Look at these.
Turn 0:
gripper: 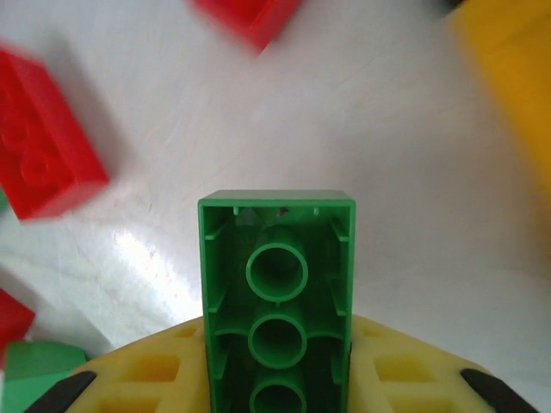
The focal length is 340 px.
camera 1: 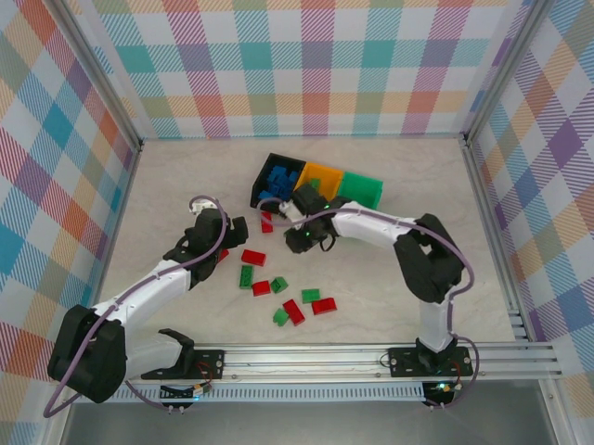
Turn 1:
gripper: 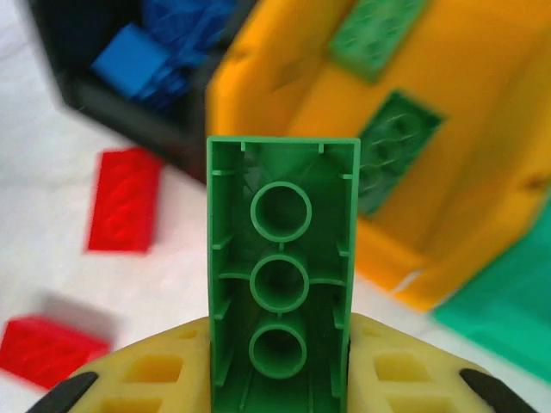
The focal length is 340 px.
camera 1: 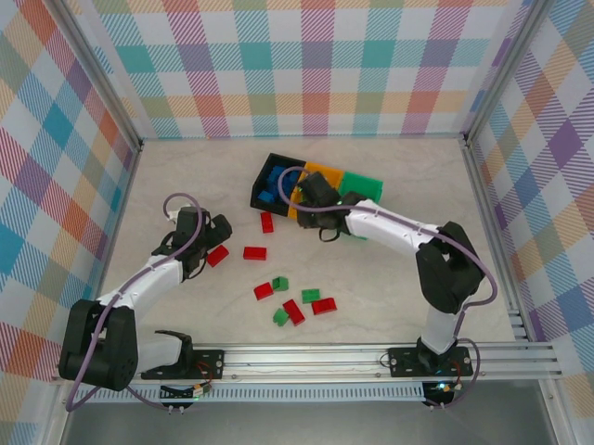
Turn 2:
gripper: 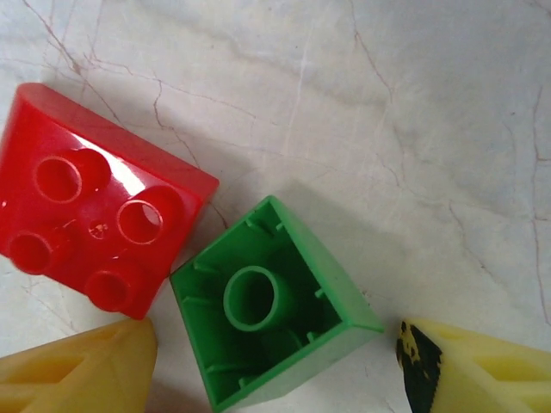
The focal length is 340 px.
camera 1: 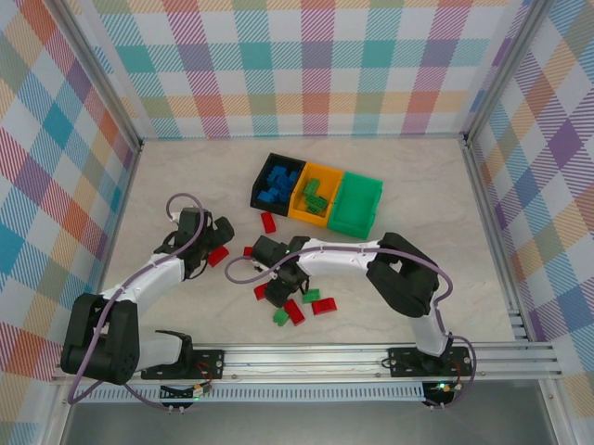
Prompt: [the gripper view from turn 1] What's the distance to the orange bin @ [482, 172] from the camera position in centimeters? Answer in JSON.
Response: {"estimate_cm": 14.7}

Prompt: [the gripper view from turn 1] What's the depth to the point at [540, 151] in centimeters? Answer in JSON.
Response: {"estimate_cm": 10.8}

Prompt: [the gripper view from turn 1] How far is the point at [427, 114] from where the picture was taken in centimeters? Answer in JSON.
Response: {"estimate_cm": 17.0}

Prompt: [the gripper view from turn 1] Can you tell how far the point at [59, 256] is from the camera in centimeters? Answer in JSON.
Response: {"estimate_cm": 23.4}

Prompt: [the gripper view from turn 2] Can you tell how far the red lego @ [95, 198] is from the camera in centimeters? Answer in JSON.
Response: {"estimate_cm": 6.6}

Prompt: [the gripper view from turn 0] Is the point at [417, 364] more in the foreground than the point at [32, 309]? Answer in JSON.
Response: {"estimate": true}

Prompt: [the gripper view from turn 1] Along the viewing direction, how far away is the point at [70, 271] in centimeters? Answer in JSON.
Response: {"estimate_cm": 23.1}

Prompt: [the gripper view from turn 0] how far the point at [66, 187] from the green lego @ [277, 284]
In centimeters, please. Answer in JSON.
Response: {"estimate_cm": 9.8}

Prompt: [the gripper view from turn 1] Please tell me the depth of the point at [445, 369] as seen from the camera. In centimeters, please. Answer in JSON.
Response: {"estimate_cm": 6.3}

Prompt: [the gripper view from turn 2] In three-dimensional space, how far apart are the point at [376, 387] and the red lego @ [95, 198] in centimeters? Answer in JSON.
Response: {"estimate_cm": 9.0}

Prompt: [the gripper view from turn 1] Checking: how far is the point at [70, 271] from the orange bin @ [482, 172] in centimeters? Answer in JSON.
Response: {"estimate_cm": 25.3}

